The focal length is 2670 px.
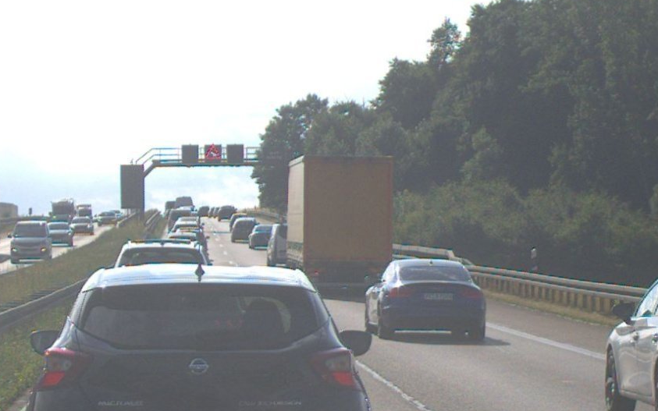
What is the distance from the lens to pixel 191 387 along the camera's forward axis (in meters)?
12.8

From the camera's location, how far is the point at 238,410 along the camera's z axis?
1283 centimetres

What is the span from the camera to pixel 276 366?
1277 cm

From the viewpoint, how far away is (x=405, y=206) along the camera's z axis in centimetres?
7628

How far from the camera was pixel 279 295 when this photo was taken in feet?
42.7

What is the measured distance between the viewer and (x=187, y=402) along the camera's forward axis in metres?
12.8

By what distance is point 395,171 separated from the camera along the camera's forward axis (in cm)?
7629
